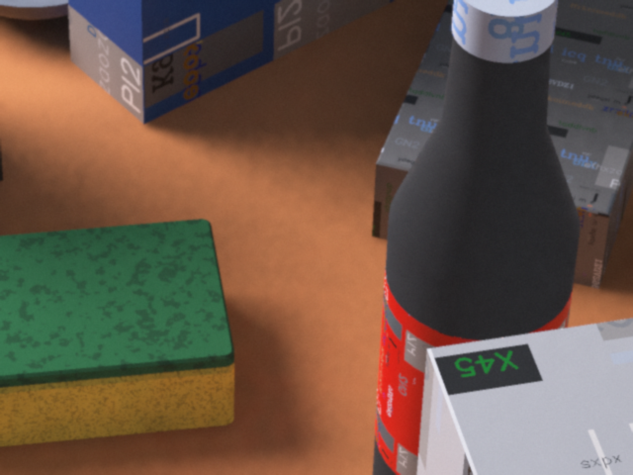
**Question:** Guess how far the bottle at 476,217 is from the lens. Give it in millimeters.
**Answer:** 788 mm.

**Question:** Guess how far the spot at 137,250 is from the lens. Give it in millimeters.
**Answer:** 951 mm.

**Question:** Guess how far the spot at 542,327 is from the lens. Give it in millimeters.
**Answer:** 817 mm.

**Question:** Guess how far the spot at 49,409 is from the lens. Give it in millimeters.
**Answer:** 917 mm.

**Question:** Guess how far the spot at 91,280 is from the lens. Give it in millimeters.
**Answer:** 939 mm.

